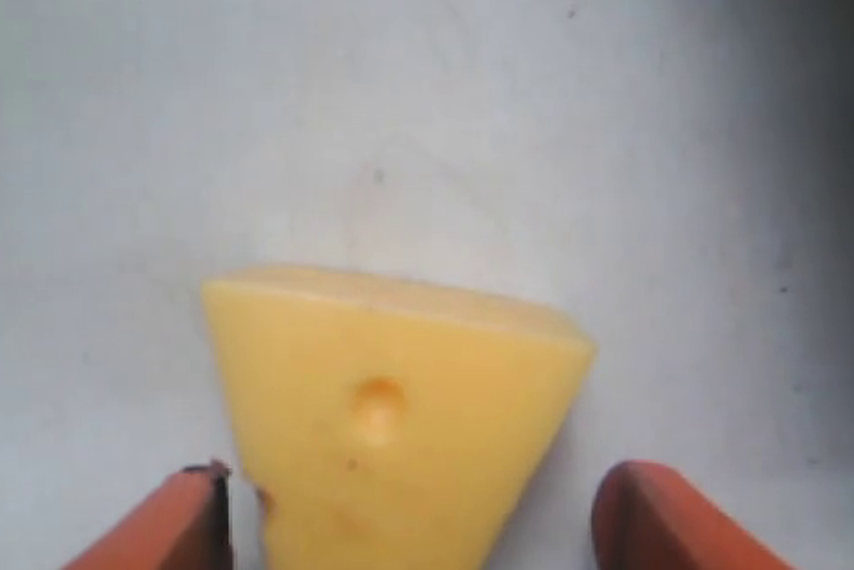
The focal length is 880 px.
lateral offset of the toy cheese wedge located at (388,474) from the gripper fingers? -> left 5 mm
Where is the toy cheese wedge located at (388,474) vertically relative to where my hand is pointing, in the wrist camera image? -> up 11 mm
